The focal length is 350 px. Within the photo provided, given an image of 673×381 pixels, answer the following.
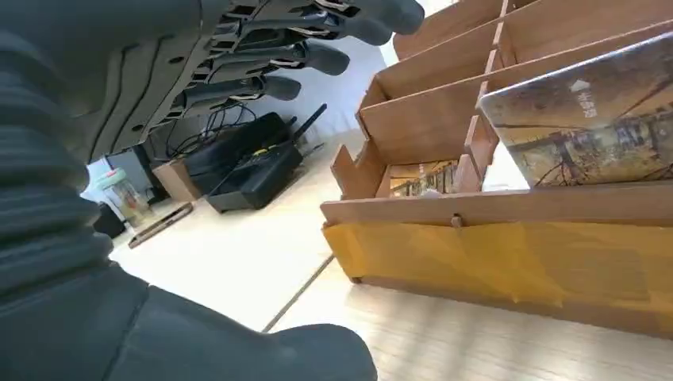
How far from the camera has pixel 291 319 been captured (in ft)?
0.818

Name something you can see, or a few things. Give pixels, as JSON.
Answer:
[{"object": "box", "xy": [508, 239]}, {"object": "picture-printed card", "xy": [587, 127]}]
